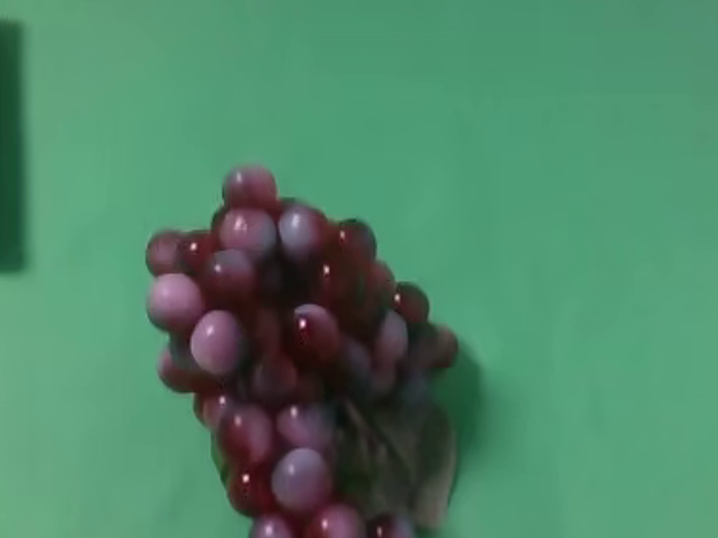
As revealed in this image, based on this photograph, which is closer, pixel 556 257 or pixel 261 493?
pixel 261 493

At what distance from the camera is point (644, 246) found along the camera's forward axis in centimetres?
48.8

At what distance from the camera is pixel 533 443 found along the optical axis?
425 mm

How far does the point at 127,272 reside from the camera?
483 mm

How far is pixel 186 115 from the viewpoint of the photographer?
1.791 feet

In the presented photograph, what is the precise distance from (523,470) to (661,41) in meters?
0.259

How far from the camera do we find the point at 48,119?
0.545 meters

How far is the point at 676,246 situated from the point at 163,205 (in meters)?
0.218

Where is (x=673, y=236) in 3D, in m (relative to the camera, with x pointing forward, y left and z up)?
(0.491, -0.131, 0.014)

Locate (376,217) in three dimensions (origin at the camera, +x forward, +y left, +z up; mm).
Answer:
(501, -7, 22)

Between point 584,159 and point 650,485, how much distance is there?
0.165 meters

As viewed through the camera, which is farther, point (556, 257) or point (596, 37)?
point (596, 37)

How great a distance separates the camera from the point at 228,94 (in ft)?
1.823

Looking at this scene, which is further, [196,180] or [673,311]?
[196,180]

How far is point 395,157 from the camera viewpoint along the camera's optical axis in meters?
0.525

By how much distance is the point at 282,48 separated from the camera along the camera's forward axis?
1.896 ft

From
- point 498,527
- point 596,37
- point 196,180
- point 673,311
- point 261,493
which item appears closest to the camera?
point 261,493

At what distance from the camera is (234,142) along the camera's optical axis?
0.534 meters

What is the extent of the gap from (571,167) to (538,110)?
4.1 cm

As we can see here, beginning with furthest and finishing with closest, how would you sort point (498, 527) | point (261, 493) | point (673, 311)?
point (673, 311)
point (498, 527)
point (261, 493)

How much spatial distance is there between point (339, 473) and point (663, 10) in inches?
12.57

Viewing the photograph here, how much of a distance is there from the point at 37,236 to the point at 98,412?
0.099 meters

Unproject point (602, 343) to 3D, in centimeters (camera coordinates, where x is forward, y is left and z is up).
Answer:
(45.5, -9.4, -2.9)
